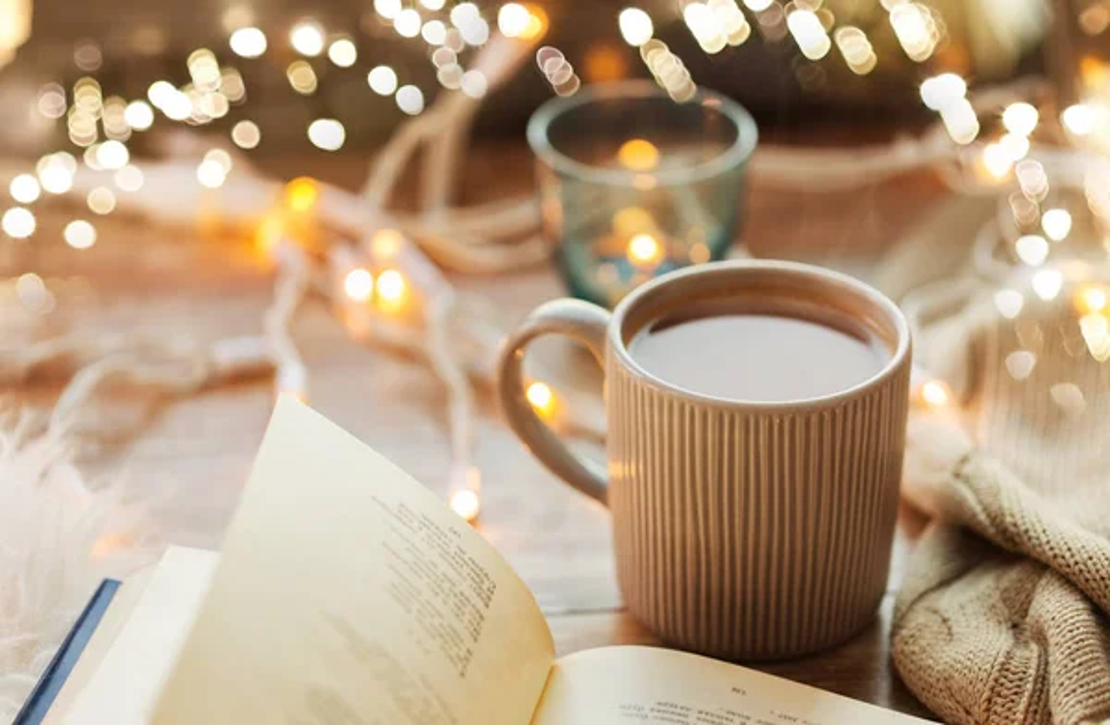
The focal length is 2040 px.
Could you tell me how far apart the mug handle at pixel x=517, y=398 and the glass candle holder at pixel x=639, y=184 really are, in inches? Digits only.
5.0
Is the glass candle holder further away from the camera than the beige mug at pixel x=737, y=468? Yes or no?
Yes
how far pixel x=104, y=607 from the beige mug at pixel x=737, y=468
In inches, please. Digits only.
7.0
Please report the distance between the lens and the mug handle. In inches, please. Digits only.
23.9
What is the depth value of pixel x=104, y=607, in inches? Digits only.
22.2
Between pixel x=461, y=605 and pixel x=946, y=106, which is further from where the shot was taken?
pixel x=946, y=106
